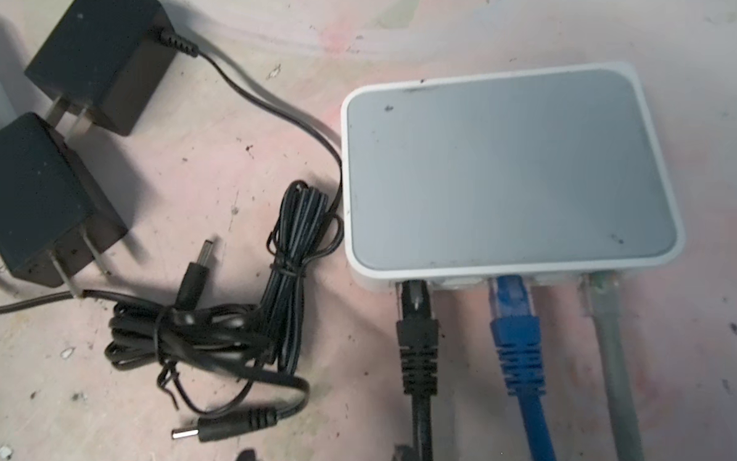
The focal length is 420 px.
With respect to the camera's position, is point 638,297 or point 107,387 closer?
point 107,387

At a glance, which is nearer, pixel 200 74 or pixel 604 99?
pixel 604 99

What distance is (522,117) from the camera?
0.515 ft

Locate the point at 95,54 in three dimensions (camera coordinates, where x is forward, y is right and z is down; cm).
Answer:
(15.1, -10.7, -6.4)

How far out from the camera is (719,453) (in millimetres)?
157

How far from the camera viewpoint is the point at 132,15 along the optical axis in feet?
0.51

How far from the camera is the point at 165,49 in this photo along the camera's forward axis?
0.17 meters

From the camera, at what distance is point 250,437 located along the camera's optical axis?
143 mm

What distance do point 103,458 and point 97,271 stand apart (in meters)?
0.06

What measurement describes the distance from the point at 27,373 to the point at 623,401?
0.691 ft

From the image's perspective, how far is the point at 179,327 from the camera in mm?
133

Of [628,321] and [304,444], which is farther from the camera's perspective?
[628,321]

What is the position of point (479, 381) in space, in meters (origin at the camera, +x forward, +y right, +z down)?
(0.156, 0.039, 0.051)

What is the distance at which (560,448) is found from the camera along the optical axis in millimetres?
152

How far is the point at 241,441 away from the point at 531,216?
12.3 cm

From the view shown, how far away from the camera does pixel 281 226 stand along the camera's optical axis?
0.495 ft

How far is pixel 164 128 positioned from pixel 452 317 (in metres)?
0.14
